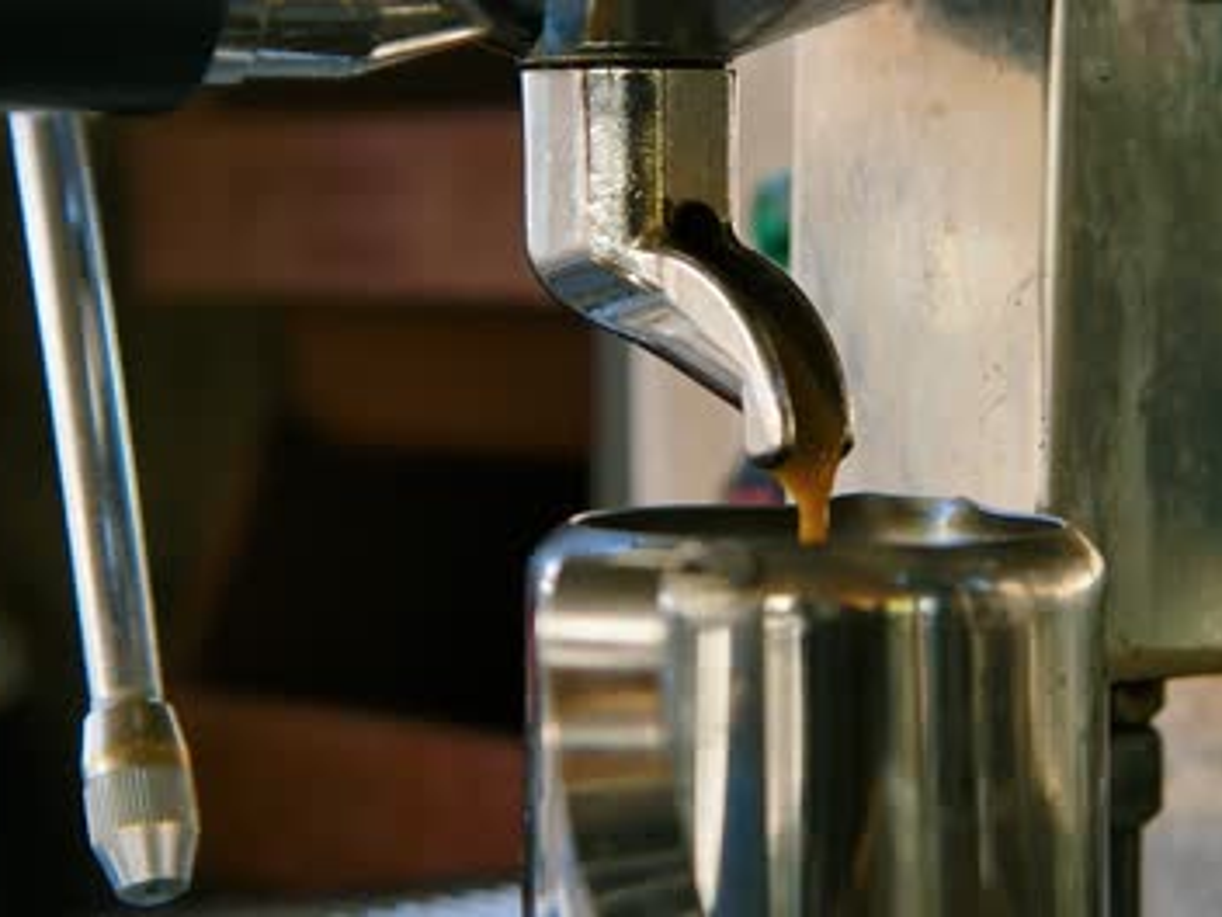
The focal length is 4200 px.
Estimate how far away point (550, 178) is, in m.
0.562
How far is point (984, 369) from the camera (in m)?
0.611
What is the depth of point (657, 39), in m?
0.555
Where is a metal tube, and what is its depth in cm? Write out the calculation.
Pixel: (102, 526)
Opposite edges: (46, 116), (157, 901)
Apparent size = √((157 − 46)² + (901 − 116)²) = 793 px
True size ≈ 10.5 cm
Distance = focal length × true size ÷ apparent size = 4200 × 10.5 ÷ 793 = 55.6 cm
